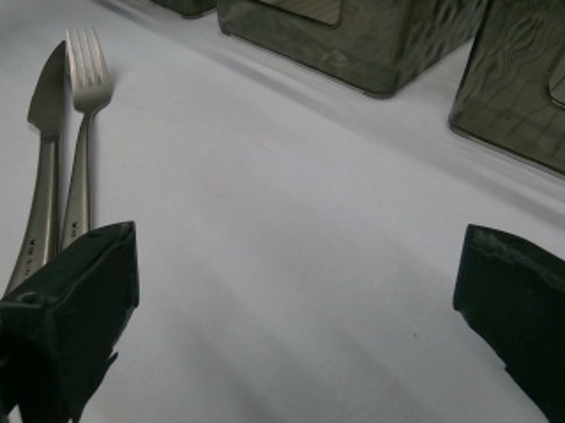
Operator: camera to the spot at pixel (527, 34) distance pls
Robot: 0.157 m.
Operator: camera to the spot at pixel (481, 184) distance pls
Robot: 0.170 m.
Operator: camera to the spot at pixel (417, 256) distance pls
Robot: 0.146 m.
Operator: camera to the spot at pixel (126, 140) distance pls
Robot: 0.203 m.
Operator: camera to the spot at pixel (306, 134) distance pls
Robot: 0.197 m.
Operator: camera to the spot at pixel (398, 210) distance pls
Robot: 0.161 m.
